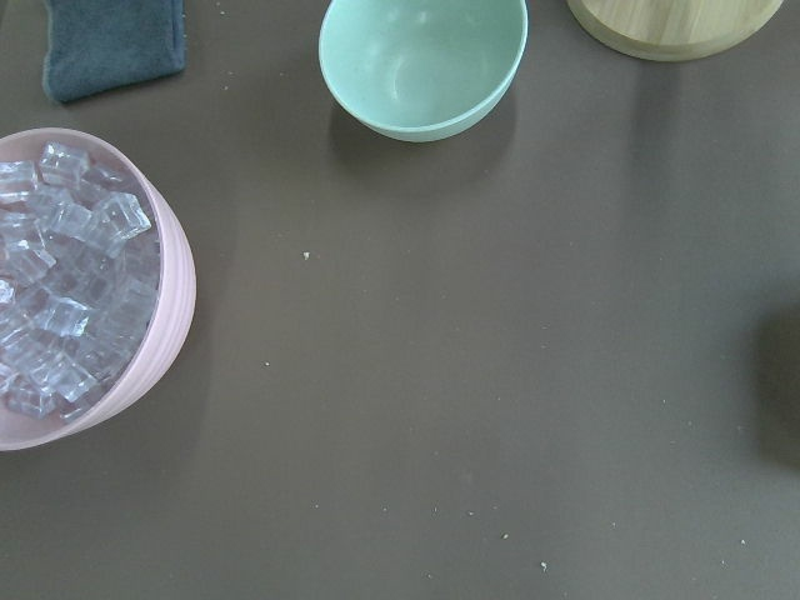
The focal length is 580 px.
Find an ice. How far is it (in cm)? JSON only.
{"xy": [63, 163], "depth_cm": 37.3}
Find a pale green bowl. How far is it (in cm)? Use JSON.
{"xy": [418, 68], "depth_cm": 41.6}
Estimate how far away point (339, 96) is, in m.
0.372
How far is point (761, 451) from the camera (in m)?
0.338
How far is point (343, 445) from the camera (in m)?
0.388
